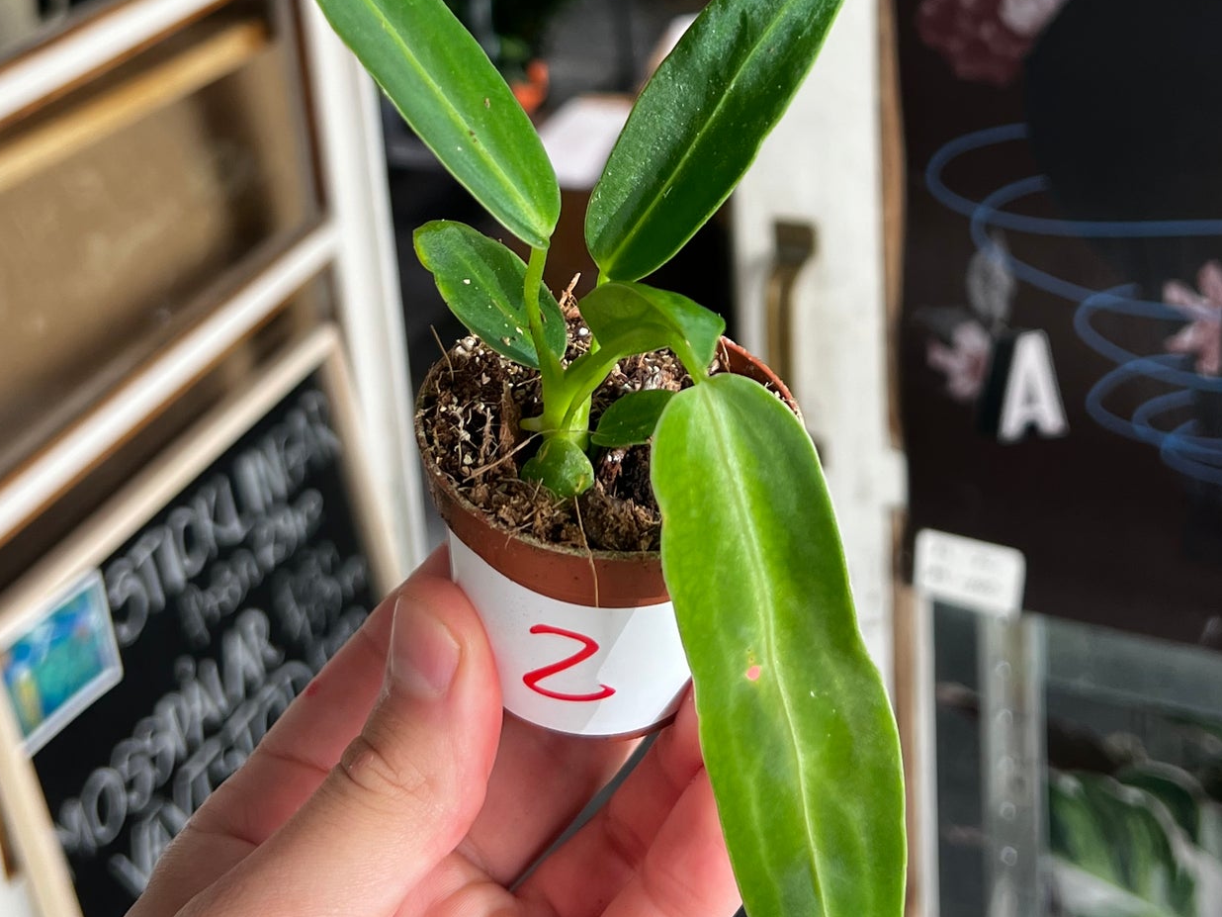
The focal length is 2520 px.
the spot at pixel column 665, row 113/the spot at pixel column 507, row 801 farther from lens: The spot at pixel column 507, row 801
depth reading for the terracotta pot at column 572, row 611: 0.398 meters
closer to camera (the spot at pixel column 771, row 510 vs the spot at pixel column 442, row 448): The spot at pixel column 771, row 510
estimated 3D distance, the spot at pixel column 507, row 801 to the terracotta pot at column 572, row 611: 0.112 meters
